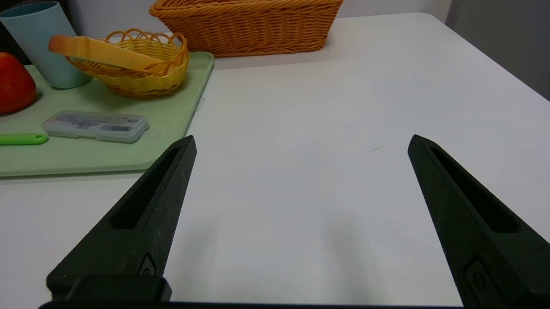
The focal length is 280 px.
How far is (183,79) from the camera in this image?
372 millimetres

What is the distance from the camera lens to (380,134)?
280 mm

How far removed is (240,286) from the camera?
0.586 ft

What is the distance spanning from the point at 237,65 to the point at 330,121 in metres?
0.20

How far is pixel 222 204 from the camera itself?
23.0 centimetres

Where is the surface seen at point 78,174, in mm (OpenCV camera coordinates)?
(-194, 18, 270)

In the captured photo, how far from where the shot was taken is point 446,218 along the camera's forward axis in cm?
8.9

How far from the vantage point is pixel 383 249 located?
0.620 ft

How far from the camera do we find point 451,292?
0.17 meters

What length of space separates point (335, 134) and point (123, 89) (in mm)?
273

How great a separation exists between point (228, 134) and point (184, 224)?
0.12 meters

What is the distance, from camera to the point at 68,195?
25.0 cm

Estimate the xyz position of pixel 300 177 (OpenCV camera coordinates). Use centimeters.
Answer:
(2.0, 1.8, 24.6)

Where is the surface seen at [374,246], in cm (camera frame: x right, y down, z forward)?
(6.7, 6.2, 19.2)

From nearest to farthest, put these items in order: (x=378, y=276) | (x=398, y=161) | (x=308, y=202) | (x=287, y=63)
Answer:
(x=378, y=276) < (x=308, y=202) < (x=398, y=161) < (x=287, y=63)

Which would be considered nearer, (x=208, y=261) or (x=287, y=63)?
(x=208, y=261)

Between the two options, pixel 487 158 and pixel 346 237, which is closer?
pixel 346 237

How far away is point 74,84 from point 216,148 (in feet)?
0.94

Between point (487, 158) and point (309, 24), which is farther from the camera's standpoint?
point (309, 24)

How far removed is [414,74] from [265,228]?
0.29 metres

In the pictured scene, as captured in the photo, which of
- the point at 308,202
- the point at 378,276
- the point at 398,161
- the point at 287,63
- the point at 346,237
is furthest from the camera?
the point at 287,63

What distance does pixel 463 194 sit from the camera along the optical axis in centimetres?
8.3

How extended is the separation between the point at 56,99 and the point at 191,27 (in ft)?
0.70
